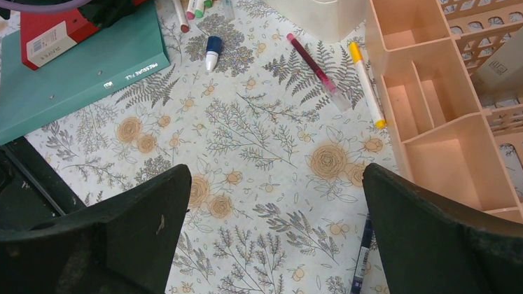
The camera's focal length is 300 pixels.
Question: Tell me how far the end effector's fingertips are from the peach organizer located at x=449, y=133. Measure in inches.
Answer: 8.7 inches

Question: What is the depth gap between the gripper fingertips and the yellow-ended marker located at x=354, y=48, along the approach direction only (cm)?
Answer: 25.5 centimetres

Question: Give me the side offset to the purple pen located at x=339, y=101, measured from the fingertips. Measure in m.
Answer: 0.077 metres right

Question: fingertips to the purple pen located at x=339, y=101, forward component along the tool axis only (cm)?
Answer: 18.9 centimetres

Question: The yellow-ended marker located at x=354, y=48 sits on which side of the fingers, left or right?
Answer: right

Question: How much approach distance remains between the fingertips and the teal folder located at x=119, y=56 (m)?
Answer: 0.317 metres

